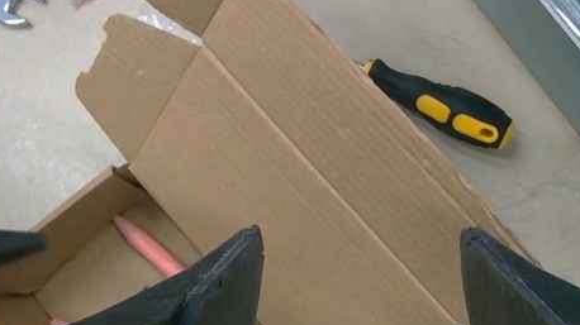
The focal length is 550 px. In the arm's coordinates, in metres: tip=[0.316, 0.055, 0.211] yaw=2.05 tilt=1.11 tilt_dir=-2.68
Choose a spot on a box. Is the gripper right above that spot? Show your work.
Box: pixel (264, 141)
Where the gripper would land: (357, 250)
Gap right in the picture ≈ -0.043 m
Gap up in the picture ≈ 0.049 m
Picture right, in the arm's axes = (cos(yaw), sin(yaw)) = (cos(2.05), sin(2.05)) = (-0.461, 0.887)
Picture up, in the arm's axes = (-sin(yaw), cos(yaw)) = (-0.887, -0.461)
Move = gap right * picture right + gap up * picture up = -0.043 * (-0.461, 0.887) + 0.049 * (-0.887, -0.461) = (-0.024, -0.061) m
New position = tip + move = (0.316, 0.055) + (-0.024, -0.061) = (0.292, -0.006) m
Length of the move = sqrt((-0.024)^2 + (-0.061)^2) = 0.066 m
Lined up (within 0.02 m)? 0.066 >= 0.02, so no
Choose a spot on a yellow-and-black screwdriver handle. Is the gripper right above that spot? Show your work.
Yellow-and-black screwdriver handle: pixel (459, 111)
Where the gripper would land: (357, 250)
Gap right in the picture ≈ 0.064 m
Gap up in the picture ≈ 0.090 m
Picture right, in the arm's axes = (cos(yaw), sin(yaw)) = (cos(2.05), sin(2.05)) = (-0.461, 0.887)
Picture up, in the arm's axes = (-sin(yaw), cos(yaw)) = (-0.887, -0.461)
Move = gap right * picture right + gap up * picture up = 0.064 * (-0.461, 0.887) + 0.090 * (-0.887, -0.461) = (-0.109, 0.015) m
New position = tip + move = (0.316, 0.055) + (-0.109, 0.015) = (0.207, 0.070) m
Length of the move = sqrt((-0.109)^2 + 0.015^2) = 0.110 m
Lined up (within 0.02 m)? 0.110 >= 0.02, so no
